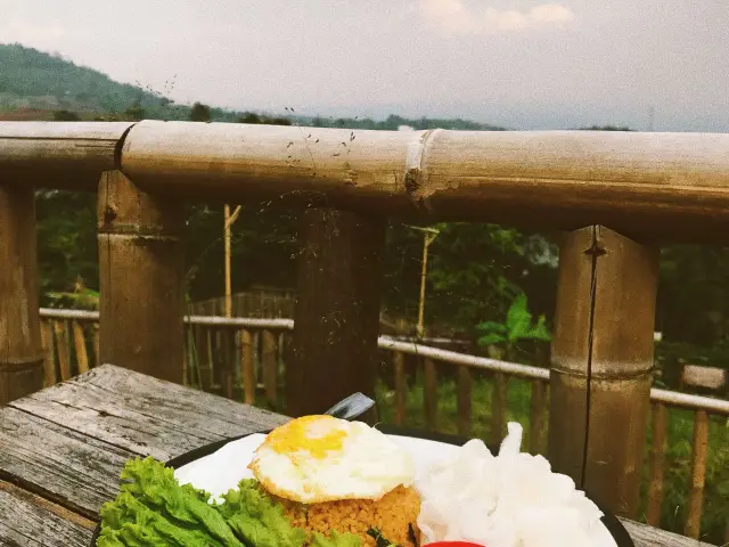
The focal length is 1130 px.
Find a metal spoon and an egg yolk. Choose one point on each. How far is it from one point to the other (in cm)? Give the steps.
Metal spoon: at (351, 407), depth ~ 80.7 cm
Egg yolk: at (306, 437), depth ~ 73.3 cm
Gap in the image plane ~ 3.0 cm
Depth gap = 80.7 - 73.3 = 7.4 cm
Distance = sqrt(gap in the image plane**2 + depth gap**2) = sqrt(3.0**2 + 7.4**2) = 8.0 cm
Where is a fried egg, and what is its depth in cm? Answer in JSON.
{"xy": [330, 462], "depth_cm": 72.0}
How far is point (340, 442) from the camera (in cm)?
73.0
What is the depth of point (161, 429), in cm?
95.3
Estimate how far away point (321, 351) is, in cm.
106.5
